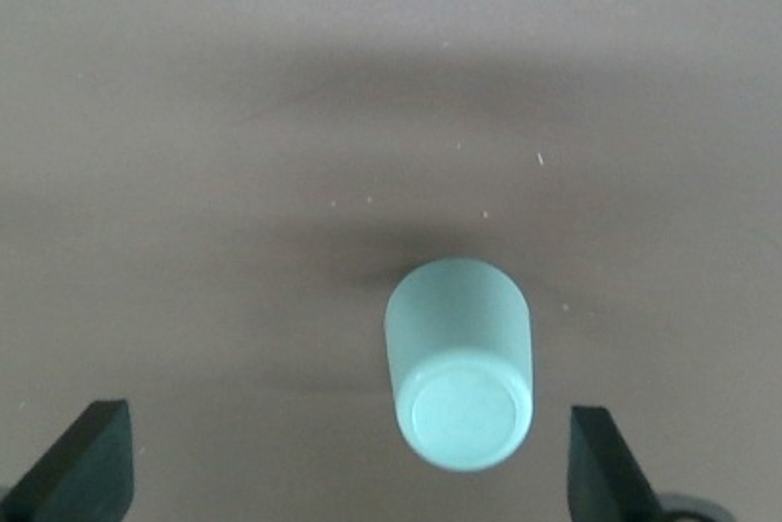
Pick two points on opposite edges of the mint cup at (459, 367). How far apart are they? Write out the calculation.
Actual size ≈ 10.1 cm
Edges: (454, 259), (465, 472)
Apparent size = √((465 − 454)² + (472 − 259)²) = 213 px
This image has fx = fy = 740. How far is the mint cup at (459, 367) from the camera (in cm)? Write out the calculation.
Depth = focal length × actual size ÷ apparent size = 740 × 10.1 ÷ 213 = 35.1 cm
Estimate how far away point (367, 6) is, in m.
0.350
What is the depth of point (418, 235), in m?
0.375
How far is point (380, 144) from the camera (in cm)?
36.5
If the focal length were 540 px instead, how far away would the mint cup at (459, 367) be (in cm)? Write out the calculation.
Depth = focal length × actual size ÷ apparent size = 540 × 10.1 ÷ 213 = 25.6 cm
